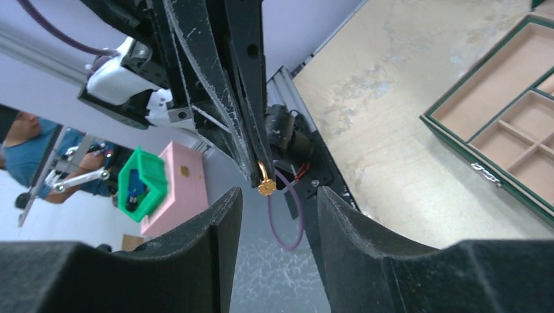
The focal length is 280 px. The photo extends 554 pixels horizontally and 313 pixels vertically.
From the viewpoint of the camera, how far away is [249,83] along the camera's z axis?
17.2 cm

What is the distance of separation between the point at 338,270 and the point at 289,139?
0.423 metres

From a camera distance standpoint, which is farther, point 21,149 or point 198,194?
point 21,149

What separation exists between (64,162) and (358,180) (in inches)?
46.80

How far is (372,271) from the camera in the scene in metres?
0.060

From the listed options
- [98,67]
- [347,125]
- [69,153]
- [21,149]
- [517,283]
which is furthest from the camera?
[21,149]

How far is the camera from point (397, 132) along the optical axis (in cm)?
47.0

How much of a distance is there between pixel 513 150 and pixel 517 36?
143 millimetres

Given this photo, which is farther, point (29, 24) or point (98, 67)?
point (29, 24)

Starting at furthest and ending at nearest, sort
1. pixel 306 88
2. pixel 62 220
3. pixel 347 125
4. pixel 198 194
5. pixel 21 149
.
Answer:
pixel 62 220 > pixel 21 149 > pixel 198 194 > pixel 306 88 > pixel 347 125

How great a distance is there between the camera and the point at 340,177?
0.524 metres

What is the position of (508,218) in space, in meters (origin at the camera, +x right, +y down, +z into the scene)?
(0.267, 0.067, 0.331)

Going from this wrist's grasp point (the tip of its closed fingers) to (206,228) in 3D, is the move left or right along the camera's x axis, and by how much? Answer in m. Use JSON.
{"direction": "left", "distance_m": 0.022}

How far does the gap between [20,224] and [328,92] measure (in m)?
1.249

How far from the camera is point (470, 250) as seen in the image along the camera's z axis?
1.34 inches

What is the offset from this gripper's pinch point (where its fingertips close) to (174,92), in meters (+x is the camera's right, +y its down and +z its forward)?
(-0.078, -0.066, 0.058)

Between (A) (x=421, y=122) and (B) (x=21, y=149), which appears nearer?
(A) (x=421, y=122)

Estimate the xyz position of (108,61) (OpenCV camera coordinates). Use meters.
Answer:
(-0.223, -0.128, 0.359)

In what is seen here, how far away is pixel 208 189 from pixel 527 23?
2.455 ft

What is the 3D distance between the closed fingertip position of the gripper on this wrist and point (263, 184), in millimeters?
15

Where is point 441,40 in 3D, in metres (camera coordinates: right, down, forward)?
(0.265, -0.201, 0.467)

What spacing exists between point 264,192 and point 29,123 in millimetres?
1843

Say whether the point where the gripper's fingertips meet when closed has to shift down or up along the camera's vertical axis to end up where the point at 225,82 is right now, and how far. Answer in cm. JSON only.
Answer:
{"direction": "up", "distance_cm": 6.2}

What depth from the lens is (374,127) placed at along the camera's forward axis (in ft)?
1.661

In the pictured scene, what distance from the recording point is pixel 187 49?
164mm

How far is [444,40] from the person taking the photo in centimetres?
46.4

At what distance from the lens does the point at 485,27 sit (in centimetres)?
42.3
